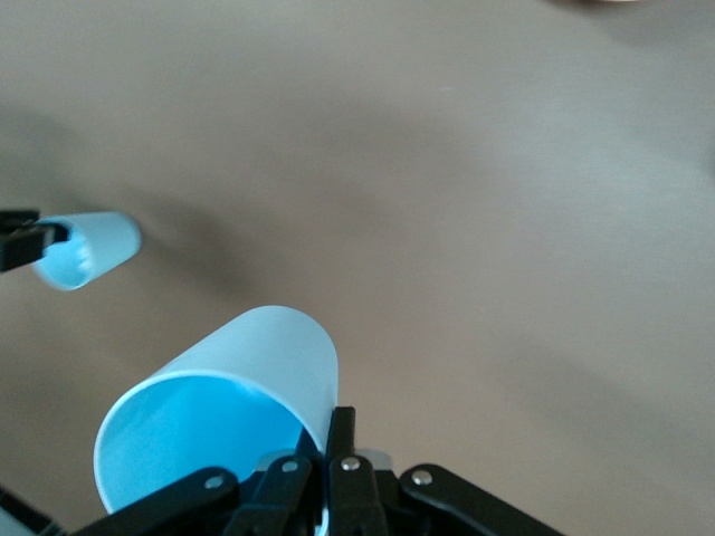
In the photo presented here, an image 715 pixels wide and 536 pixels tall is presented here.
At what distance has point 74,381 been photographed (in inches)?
24.04

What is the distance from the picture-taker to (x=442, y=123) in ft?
1.278

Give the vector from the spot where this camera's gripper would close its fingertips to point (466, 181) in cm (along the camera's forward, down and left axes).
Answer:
(23.6, -14.1, -10.9)

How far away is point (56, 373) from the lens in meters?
0.615

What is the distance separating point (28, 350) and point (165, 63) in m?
0.465

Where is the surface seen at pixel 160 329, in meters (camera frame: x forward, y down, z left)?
(0.542, 0.076, 0.252)

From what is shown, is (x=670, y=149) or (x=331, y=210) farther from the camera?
(x=331, y=210)

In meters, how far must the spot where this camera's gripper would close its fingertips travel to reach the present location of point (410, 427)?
0.359

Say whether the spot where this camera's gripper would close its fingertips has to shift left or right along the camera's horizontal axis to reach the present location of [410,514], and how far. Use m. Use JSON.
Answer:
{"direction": "right", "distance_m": 0.023}

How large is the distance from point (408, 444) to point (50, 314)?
1.657 ft

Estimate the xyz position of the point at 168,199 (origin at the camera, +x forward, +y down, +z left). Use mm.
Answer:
(485, -79, 216)

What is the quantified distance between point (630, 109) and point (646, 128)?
0.067ft

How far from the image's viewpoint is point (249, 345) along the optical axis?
0.454ft

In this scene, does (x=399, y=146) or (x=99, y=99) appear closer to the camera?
(x=399, y=146)

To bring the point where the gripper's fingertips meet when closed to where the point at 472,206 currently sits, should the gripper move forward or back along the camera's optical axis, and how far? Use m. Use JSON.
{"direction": "forward", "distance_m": 0.241}

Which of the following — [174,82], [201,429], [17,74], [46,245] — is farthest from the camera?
[17,74]

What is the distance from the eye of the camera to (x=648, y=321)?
0.397m

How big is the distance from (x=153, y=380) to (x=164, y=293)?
1.441ft

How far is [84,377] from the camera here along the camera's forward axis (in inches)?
23.75

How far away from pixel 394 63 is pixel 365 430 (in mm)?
396

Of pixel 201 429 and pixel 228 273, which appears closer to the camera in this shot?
pixel 201 429

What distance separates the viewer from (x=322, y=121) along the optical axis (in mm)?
416

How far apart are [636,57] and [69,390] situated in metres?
0.777

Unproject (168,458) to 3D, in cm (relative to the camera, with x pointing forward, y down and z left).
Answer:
(15.1, 6.7, 6.8)

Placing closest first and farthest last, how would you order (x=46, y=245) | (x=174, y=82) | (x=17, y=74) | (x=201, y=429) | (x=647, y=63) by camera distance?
1. (x=201, y=429)
2. (x=647, y=63)
3. (x=46, y=245)
4. (x=174, y=82)
5. (x=17, y=74)

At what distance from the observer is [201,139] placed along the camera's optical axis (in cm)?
45.3

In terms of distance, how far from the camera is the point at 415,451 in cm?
50.2
